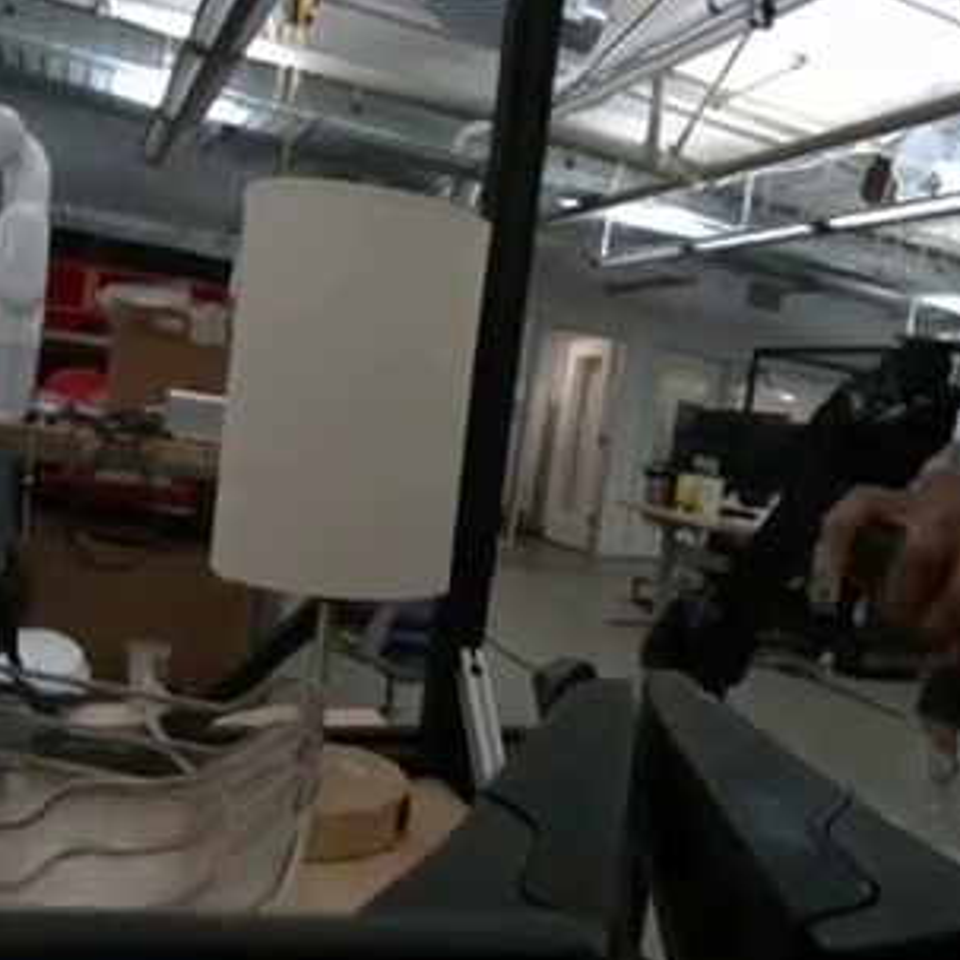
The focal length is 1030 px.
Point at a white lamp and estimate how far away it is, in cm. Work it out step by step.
Position in the image: (365, 255)
Edges: (322, 596), (369, 187)
Size in the image = √((369 − 322)² + (596 − 187)²) = 412 px
Actual size ≈ 24.2 cm
Depth = focal length × actual size / size in the image = 1030 × 24.2 / 412 = 60.5 cm
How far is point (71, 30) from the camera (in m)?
4.492
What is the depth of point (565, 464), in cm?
565.5
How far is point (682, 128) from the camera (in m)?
4.993
